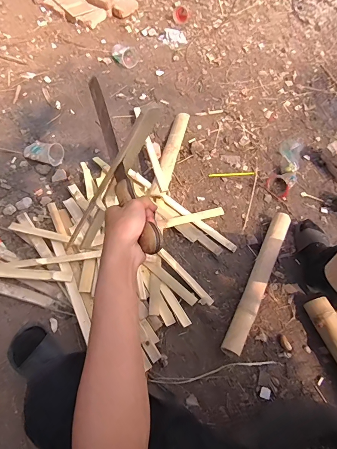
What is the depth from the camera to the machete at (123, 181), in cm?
51.5
